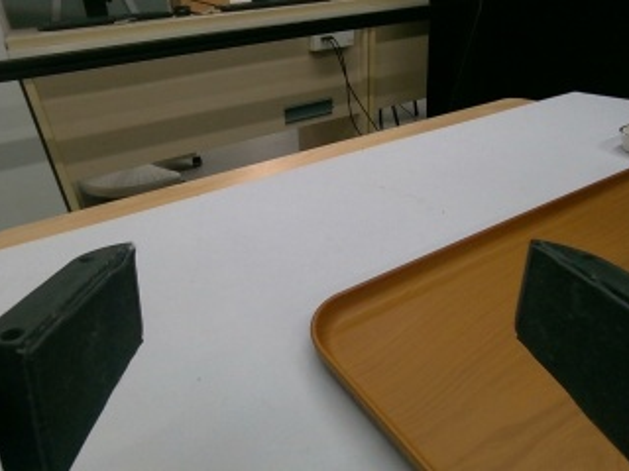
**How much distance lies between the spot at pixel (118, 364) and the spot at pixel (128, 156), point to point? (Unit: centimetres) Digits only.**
139

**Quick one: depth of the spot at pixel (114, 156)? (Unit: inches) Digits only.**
51

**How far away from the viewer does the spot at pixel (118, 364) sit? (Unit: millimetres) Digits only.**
84

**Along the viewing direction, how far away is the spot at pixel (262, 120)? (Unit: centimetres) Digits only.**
151

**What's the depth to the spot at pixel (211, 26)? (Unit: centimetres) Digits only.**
119

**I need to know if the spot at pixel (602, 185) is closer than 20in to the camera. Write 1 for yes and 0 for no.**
1

